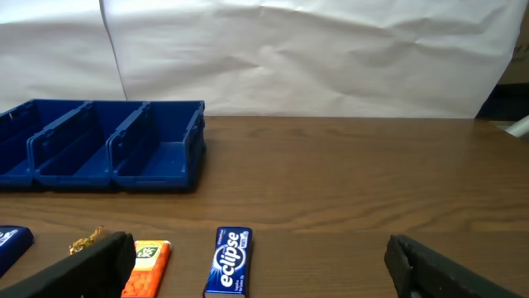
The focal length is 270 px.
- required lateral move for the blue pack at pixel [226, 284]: Left
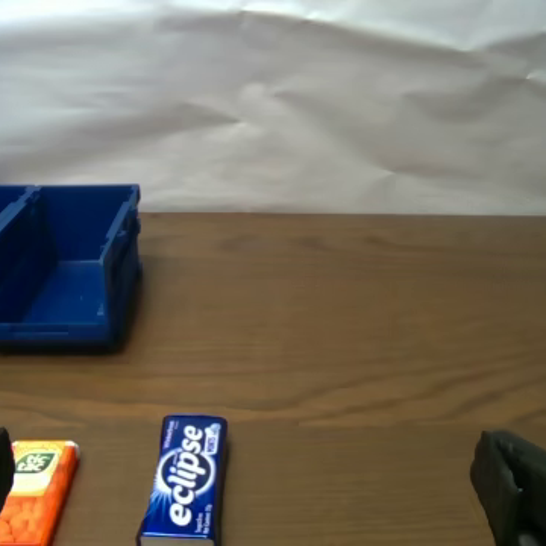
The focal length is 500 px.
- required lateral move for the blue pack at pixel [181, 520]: Left
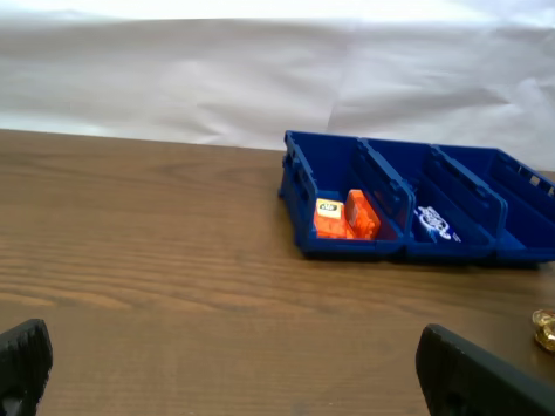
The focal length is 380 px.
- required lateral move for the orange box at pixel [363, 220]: Right
